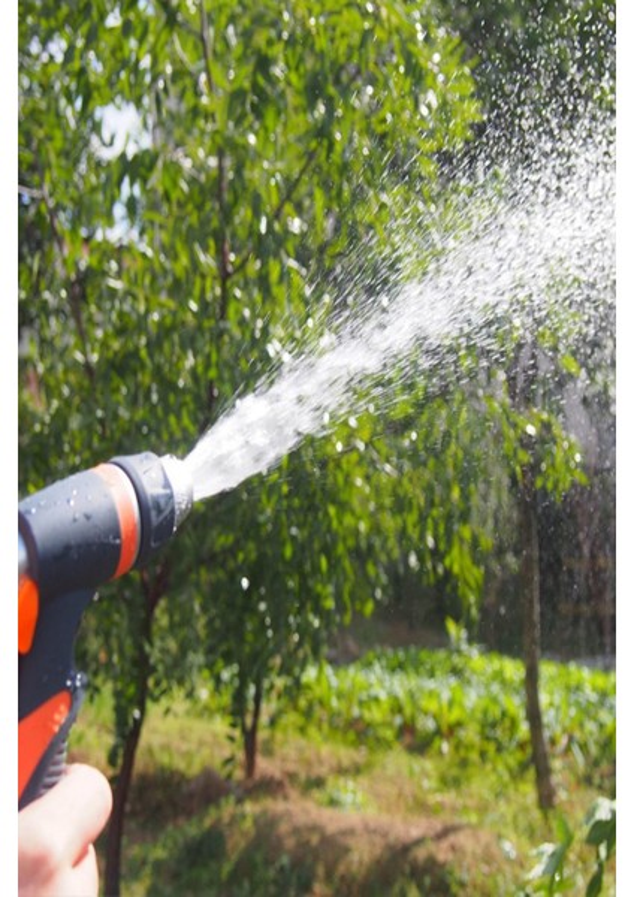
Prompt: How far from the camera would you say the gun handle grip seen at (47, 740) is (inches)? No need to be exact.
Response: The camera is 27 in from the gun handle grip seen at (47, 740).

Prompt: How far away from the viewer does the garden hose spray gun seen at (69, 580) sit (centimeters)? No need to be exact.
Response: Estimated at 66 cm.

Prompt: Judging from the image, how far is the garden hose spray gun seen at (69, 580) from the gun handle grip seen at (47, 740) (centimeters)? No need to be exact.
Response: Somewhere around 6 cm.

